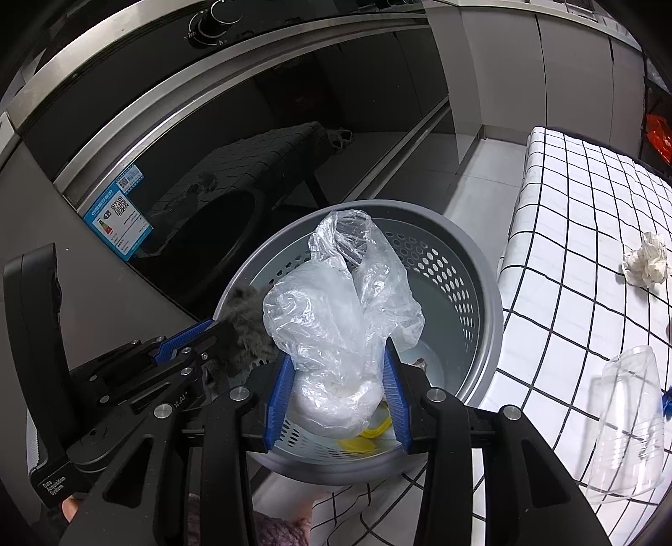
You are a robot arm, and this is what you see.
The estimated depth of pixel (x=401, y=314) from the camera is 5.2 in.
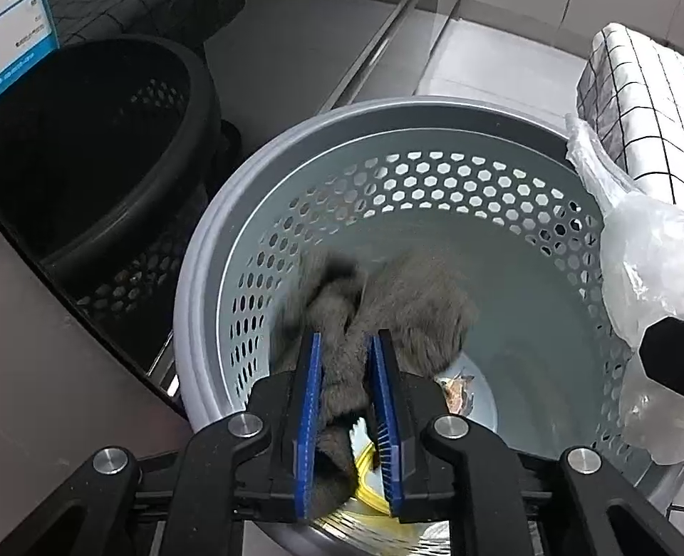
The estimated depth of pixel (x=128, y=423) from the camera is 8.6 in.
